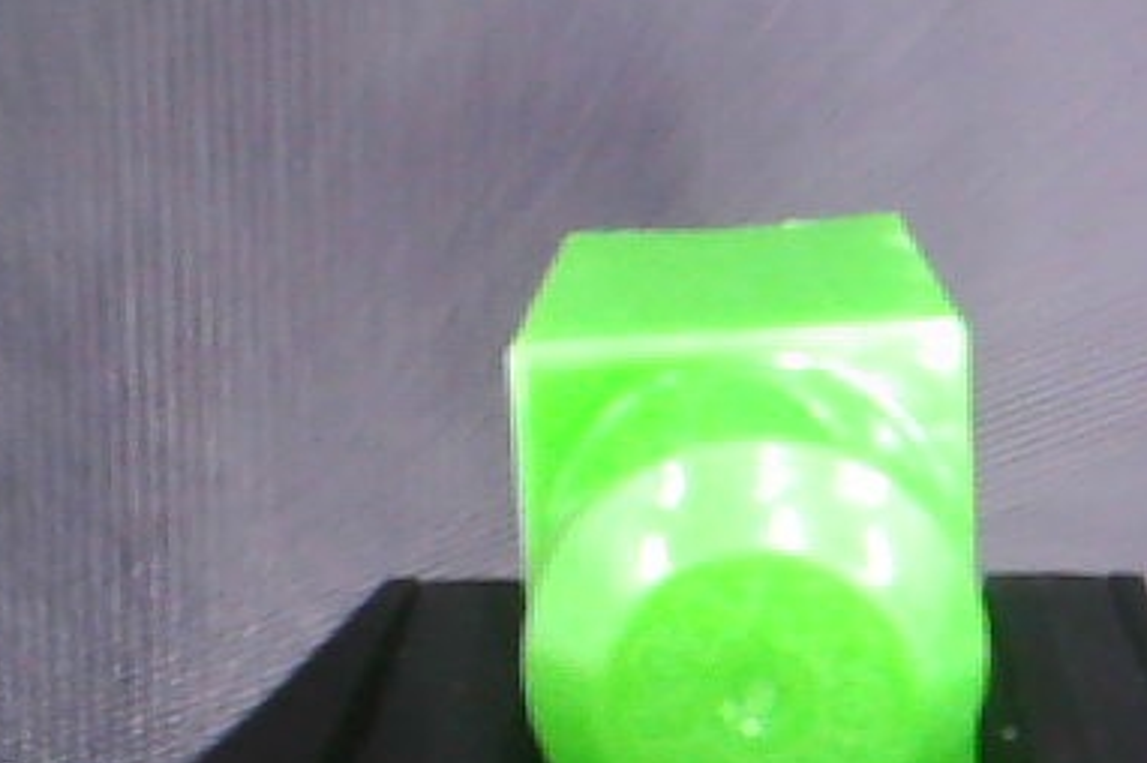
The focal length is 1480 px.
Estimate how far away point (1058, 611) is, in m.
0.096
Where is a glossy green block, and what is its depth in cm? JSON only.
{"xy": [743, 404], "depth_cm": 9.2}
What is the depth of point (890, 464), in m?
0.091
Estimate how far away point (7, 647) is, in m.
0.194
